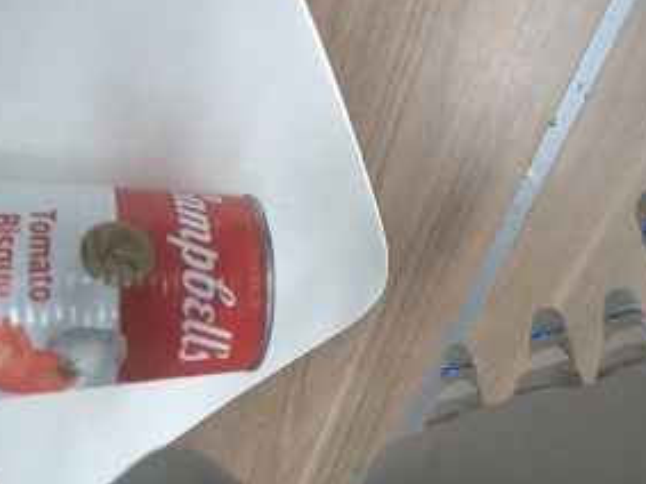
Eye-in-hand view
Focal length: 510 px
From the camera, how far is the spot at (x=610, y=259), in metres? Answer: 0.383 metres
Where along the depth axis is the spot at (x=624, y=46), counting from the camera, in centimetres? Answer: 28.6 centimetres
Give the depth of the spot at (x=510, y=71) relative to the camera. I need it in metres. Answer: 0.265 metres
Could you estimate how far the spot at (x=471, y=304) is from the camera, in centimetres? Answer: 34.2 centimetres
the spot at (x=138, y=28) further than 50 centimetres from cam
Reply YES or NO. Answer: NO
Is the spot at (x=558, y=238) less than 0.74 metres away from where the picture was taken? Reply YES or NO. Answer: YES
